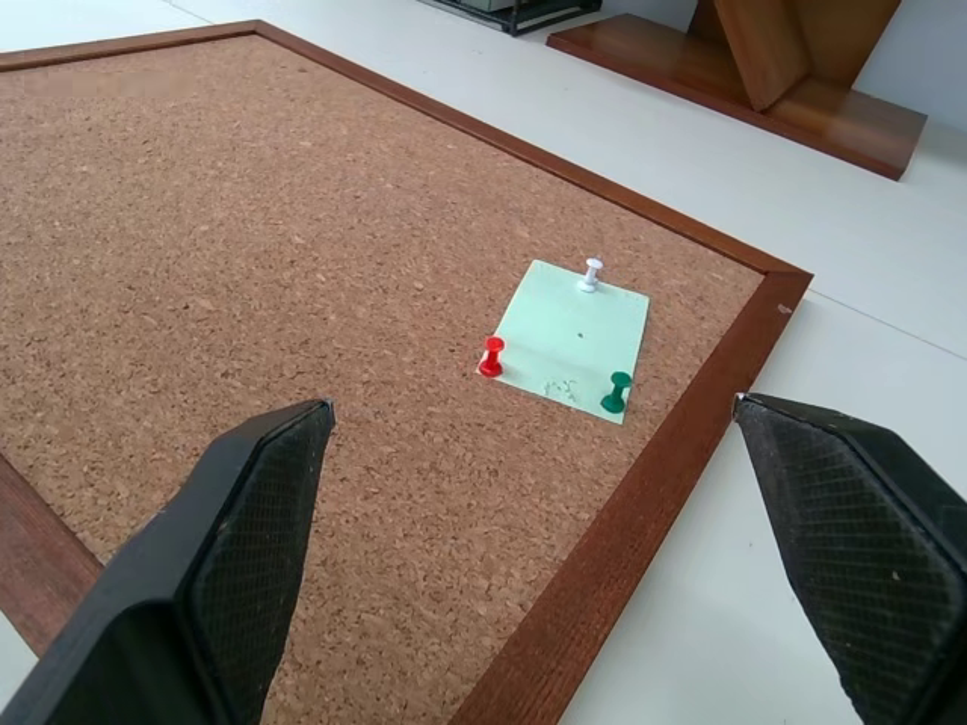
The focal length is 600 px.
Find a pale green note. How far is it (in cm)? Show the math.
Location: (568, 336)
Opposite edges: (504, 317), (634, 360)
Apparent size = √((634 - 504)² + (360 - 317)²) = 137 px
Physical size ≈ 4.9 cm
Distance from the camera = focal length · physical size / apparent size = 600 · 4.9 / 137 = 21.5 cm
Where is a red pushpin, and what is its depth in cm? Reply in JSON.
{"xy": [491, 369], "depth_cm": 19.6}
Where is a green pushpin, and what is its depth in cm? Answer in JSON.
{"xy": [612, 404], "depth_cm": 19.2}
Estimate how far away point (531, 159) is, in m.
0.315
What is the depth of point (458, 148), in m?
0.314
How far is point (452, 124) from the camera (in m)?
0.333
